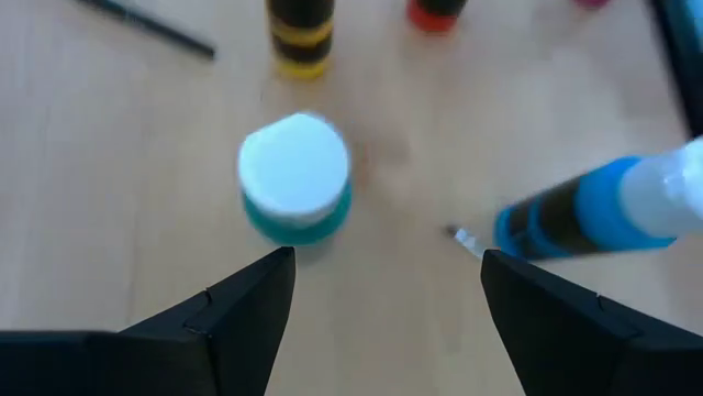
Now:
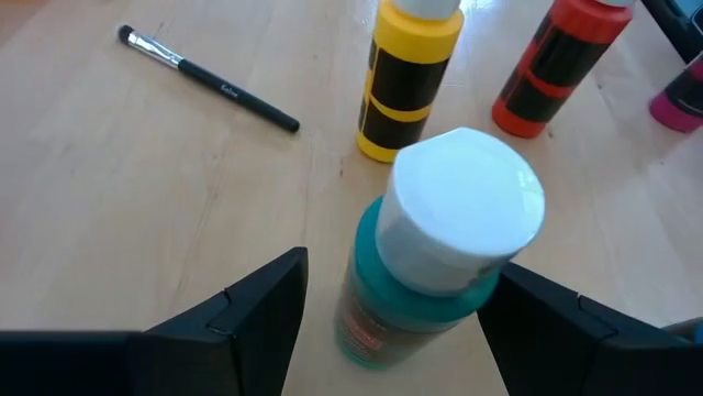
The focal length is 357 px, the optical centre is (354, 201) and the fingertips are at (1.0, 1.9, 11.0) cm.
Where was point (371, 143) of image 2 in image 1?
[285, 63]
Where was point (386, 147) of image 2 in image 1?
[299, 66]
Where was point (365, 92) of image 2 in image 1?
[267, 15]
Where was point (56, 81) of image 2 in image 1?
out of view
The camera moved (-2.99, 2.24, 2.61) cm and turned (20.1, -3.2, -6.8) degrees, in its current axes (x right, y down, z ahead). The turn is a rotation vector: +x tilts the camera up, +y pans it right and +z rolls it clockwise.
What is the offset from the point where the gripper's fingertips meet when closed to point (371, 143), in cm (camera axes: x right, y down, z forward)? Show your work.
In image 1: (285, 63)
Lens distortion: small
Corrected for the turn = (285, 63) rotated by (-20.1, 3.2, 6.8) degrees = (318, 189)
Parallax in x = 318 - 371 = -53 px
Pixels from centre = 318 - 354 = -36 px
Depth = (focal length * move right - pixels from centre * move ahead) / parallax = (357 * (-2.99) - (-36) * 2.61) / (-53) = (-1067.43 - (-93.96)) / (-53) = -973.47 / (-53) = 18.4 cm
Right of the camera = (x - centre x) * depth / focal length = (371 - 354) * 18.4 / 357 = 0.9 cm
Down from the camera = (y - centre y) * depth / focal length = (143 - 201) * 18.4 / 357 = -3.0 cm
From the fingertips = (right, down, depth) - fingertips = (0.9, -3.0, 18.4) - (1.0, 1.9, 11.0) = (-0.1, -4.9, 7.4) cm
Between the fingers? no
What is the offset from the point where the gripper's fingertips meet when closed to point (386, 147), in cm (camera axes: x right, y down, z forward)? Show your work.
In image 1: (299, 66)
Lens distortion: small
Corrected for the turn = (299, 66) rotated by (-20.1, 3.2, 6.8) degrees = (330, 193)
Parallax in x = 330 - 386 = -56 px
Pixels from centre = 330 - 354 = -24 px
Depth = (focal length * move right - pixels from centre * move ahead) / parallax = (357 * (-2.99) - (-24) * 2.61) / (-56) = (-1067.43 - (-62.64)) / (-56) = -1004.79 / (-56) = 17.9 cm
Right of the camera = (x - centre x) * depth / focal length = (386 - 354) * 17.9 / 357 = 1.6 cm
Down from the camera = (y - centre y) * depth / focal length = (147 - 201) * 17.9 / 357 = -2.7 cm
From the fingertips = (right, down, depth) - fingertips = (1.6, -2.7, 17.9) - (1.0, 1.9, 11.0) = (0.6, -4.6, 6.9) cm
Between the fingers? no
